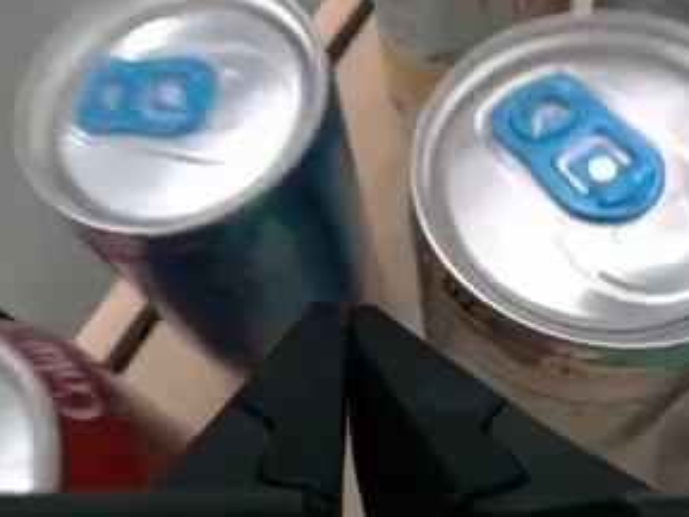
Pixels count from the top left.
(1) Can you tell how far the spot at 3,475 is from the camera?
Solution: About 0.110 m.
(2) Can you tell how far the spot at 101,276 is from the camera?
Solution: About 1.243 m.
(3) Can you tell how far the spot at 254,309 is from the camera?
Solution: About 0.139 m.
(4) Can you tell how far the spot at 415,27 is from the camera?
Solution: About 0.201 m.
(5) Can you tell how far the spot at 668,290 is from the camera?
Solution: About 0.101 m.
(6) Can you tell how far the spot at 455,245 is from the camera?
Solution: About 0.107 m.
